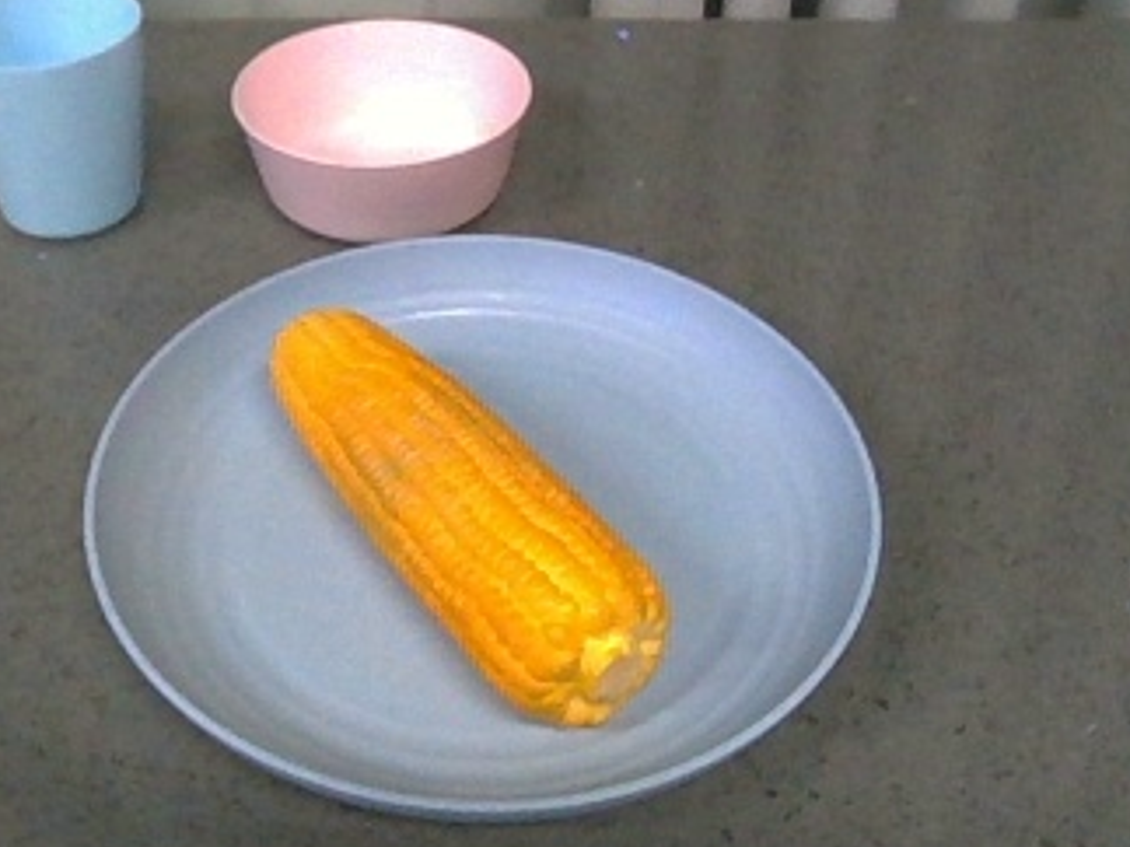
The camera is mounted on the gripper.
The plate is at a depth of 39 cm.
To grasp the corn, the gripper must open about 5 cm.
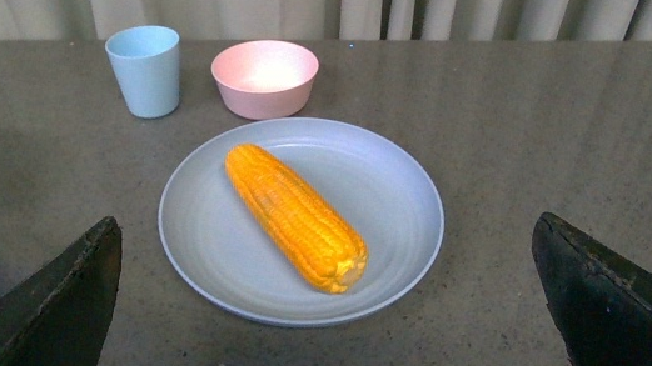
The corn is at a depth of 35 cm.
